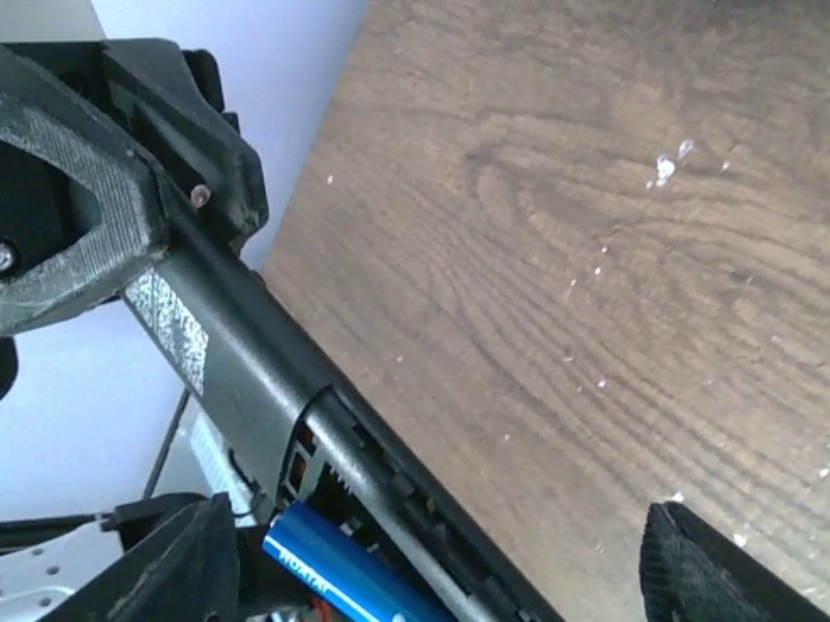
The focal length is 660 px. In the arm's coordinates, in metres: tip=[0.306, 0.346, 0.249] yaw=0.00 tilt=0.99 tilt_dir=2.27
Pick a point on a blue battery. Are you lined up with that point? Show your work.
Blue battery: pixel (408, 621)
Where the gripper would land if lowered vertically: (465, 542)
Error right in the image ≈ -0.010 m
Error up in the image ≈ -0.012 m
Image right, in the arm's axes = (cos(yaw), sin(yaw)) = (cos(0.00), sin(0.00)) = (1.000, 0.000)
Image up, in the arm's axes = (-sin(yaw), cos(yaw)) = (0.000, 1.000)
Move = error right × image right + error up × image up = -0.010 × (1.000, 0.000) + (-0.012) × (0.000, 1.000) = (-0.010, -0.012) m
New position = tip + move = (0.306, 0.346) + (-0.010, -0.012) = (0.296, 0.334) m
Length of the move = √((-0.010)² + (-0.012)²) = 0.016 m
Lined up (within 0.02 m)? 0.016 < 0.02, so yes
